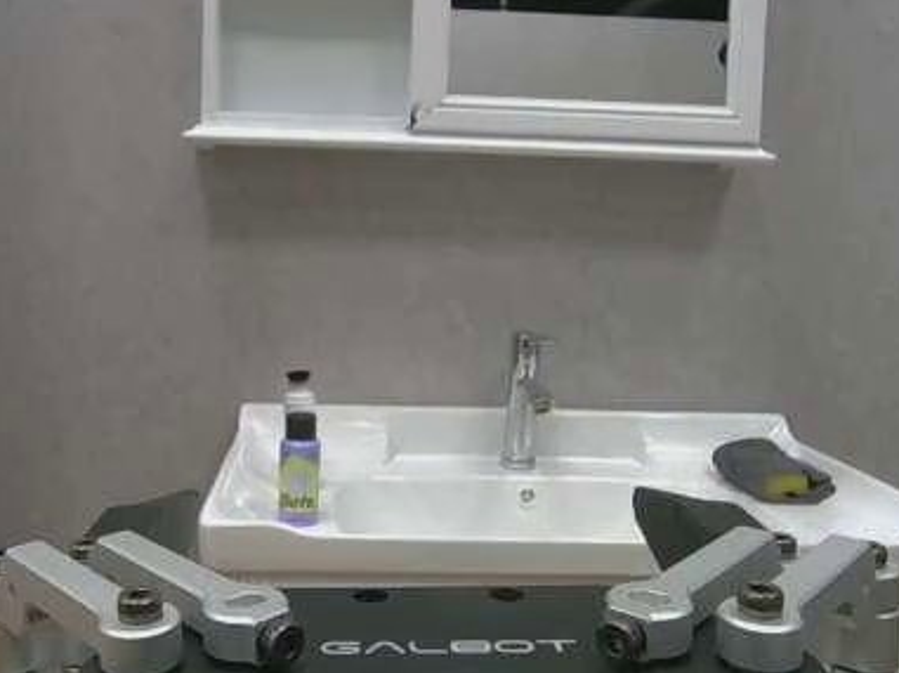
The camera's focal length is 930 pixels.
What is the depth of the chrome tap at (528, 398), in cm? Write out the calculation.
Real size ≈ 18.8 cm
Edge pixels: (522, 467), (535, 336)
Size in the image = √((535 - 522)² + (467 - 336)²) = 132 px
Depth = focal length × real size / size in the image = 930 × 18.8 / 132 = 132.5 cm
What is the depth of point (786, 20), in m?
1.362
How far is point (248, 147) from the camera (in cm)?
133.4
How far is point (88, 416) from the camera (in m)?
1.346
